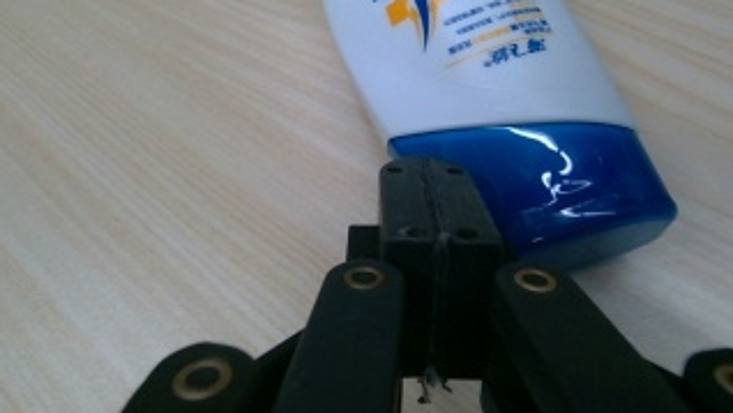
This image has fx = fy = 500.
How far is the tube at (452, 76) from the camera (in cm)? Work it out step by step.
Actual size ≈ 5.5 cm
Edges: (375, 119), (569, 13)
Size in pixels = √((569 - 375)² + (119 - 13)²) = 221 px
Depth = focal length × actual size / size in pixels = 500 × 5.5 / 221 = 12.4 cm
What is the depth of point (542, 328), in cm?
6.0
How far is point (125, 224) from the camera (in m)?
0.149
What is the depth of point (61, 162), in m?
0.164
